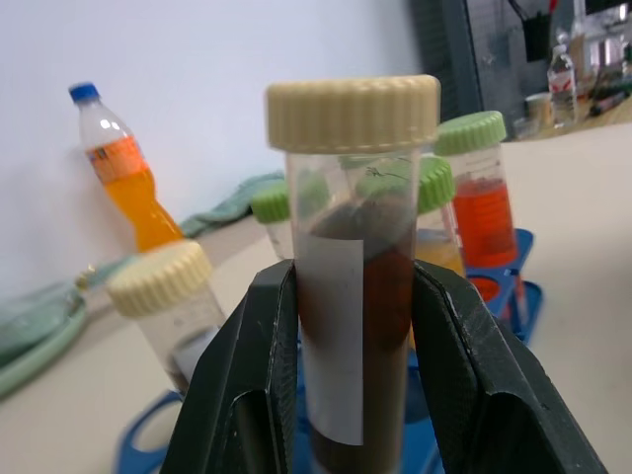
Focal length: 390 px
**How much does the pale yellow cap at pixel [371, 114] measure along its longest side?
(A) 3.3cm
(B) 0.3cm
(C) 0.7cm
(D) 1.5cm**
A

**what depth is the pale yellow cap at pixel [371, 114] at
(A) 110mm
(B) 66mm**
B

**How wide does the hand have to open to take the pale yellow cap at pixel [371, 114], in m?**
0.012m

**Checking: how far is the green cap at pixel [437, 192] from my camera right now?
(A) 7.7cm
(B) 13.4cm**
B

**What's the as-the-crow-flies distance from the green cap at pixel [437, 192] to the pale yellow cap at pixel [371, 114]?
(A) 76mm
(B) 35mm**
A

